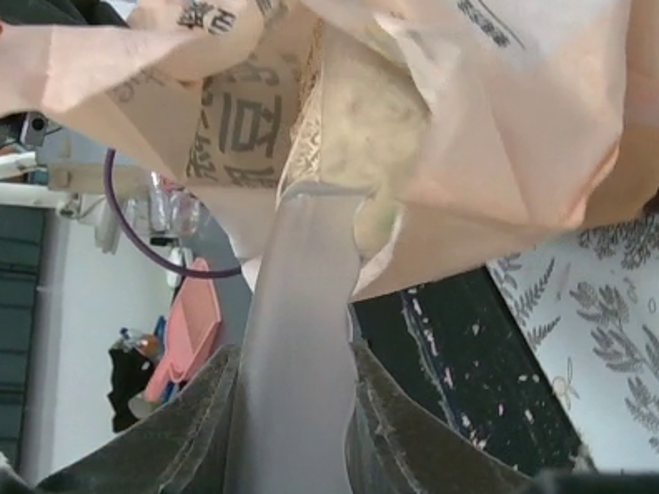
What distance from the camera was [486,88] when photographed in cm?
15.2

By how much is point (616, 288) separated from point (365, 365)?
0.617 feet

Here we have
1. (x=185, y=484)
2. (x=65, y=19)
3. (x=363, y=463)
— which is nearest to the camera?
(x=185, y=484)

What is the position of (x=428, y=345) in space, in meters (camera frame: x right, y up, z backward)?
(0.059, -0.059, -0.393)

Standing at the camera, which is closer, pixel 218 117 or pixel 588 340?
pixel 218 117

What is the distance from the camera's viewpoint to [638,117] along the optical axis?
0.20 m

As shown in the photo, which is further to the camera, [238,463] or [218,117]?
[218,117]

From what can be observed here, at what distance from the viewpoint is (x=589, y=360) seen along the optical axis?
0.28 metres

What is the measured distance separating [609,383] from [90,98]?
0.23m

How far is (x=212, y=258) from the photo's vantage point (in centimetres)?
85.9

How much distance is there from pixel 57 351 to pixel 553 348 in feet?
8.46

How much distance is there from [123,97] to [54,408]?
2.50 meters

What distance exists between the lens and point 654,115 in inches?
7.77

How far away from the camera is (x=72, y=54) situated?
185 mm

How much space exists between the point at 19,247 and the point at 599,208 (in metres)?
2.93

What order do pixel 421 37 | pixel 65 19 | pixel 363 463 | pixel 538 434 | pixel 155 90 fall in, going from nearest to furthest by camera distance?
pixel 363 463
pixel 421 37
pixel 155 90
pixel 65 19
pixel 538 434

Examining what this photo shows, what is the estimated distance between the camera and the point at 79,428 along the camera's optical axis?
7.741 ft

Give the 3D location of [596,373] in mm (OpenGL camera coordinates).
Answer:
(112, -53, -278)

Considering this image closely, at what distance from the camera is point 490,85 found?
154 millimetres

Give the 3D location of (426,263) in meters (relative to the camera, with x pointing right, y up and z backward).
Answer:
(0.024, -0.004, -0.163)

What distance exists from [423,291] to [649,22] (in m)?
0.24

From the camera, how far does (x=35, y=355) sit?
98.93 inches

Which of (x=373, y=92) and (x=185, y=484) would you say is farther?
(x=373, y=92)
